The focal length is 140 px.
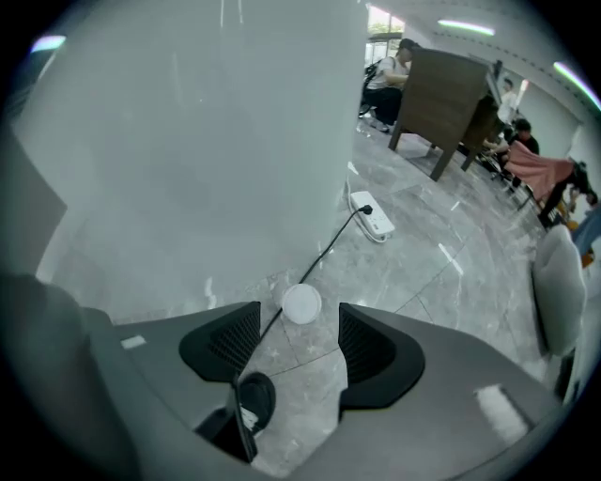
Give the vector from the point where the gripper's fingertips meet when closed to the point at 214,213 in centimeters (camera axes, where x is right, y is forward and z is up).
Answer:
(-11.3, 7.3, 8.3)

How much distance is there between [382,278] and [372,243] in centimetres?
12.4

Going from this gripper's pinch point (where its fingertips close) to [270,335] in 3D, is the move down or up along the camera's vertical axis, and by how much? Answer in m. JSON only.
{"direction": "down", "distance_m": 0.214}

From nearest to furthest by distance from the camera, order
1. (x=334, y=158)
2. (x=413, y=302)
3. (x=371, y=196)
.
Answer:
1. (x=334, y=158)
2. (x=413, y=302)
3. (x=371, y=196)

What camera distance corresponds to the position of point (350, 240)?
0.472 meters

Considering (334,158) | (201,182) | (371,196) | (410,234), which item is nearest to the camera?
(201,182)

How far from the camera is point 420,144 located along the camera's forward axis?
1.003m

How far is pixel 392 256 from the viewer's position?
0.430 meters

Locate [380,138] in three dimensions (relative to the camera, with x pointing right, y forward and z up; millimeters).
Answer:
(692, 998, 841)

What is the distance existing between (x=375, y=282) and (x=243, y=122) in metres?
0.468

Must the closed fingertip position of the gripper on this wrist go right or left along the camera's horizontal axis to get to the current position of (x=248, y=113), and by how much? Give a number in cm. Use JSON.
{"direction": "left", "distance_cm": 4.3}

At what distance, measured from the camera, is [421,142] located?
3.416 ft

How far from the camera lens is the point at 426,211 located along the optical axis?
52.9 centimetres

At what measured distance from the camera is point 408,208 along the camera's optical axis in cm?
54.6

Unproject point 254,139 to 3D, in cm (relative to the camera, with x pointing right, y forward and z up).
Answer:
(-4.9, 12.9, 10.1)

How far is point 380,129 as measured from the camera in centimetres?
113.3

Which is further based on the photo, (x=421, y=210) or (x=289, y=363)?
(x=421, y=210)

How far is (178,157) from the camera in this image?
0.106 meters

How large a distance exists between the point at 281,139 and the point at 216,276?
31.8cm

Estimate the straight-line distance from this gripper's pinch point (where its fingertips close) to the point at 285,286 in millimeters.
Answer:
313

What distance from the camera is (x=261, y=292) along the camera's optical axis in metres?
0.393

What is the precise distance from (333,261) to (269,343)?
0.978 ft

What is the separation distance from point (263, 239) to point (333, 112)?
9.11 inches

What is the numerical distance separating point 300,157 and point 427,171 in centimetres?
106.9

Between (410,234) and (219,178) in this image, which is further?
(410,234)

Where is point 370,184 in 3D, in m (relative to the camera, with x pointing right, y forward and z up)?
(0.341, 0.637, 0.250)

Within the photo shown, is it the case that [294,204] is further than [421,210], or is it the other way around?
[421,210]
